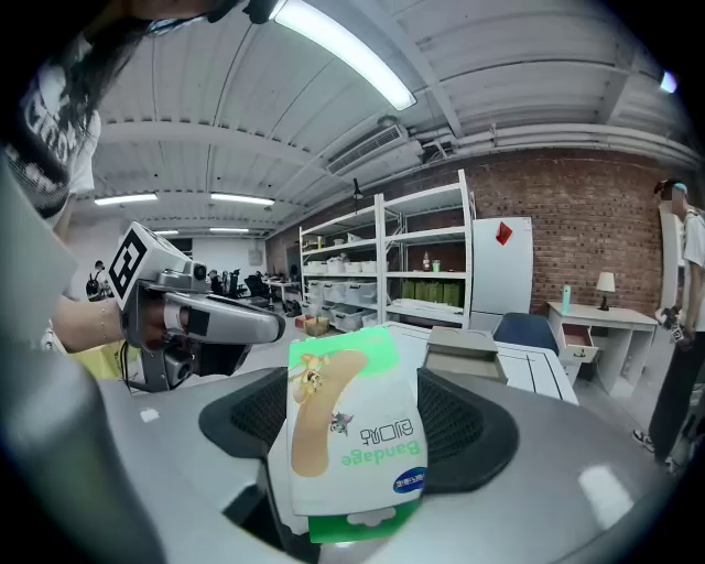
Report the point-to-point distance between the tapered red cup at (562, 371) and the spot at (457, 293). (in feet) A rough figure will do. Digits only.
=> tapered red cup not found
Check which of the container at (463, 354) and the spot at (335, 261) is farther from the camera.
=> spot at (335, 261)
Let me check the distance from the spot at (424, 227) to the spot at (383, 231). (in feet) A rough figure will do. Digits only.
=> 2
